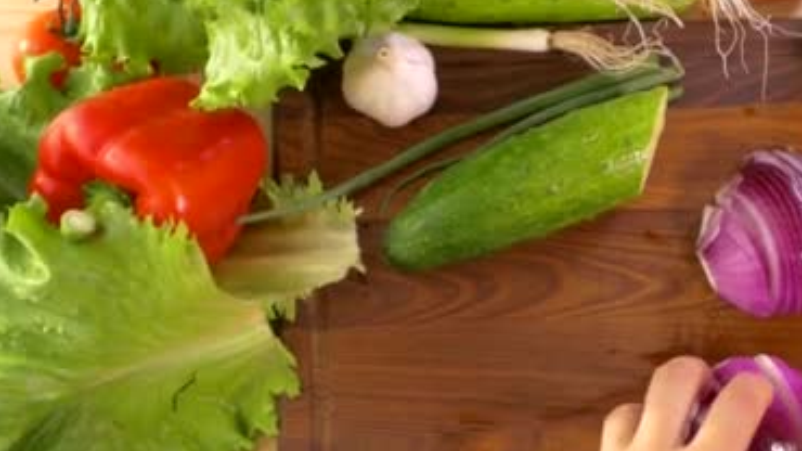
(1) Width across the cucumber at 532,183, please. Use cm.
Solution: 4.7 cm
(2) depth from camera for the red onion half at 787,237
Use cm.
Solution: 92.5 cm
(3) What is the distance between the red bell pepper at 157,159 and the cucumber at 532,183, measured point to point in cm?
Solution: 16.9 cm
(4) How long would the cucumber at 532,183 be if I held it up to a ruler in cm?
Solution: 14.2 cm
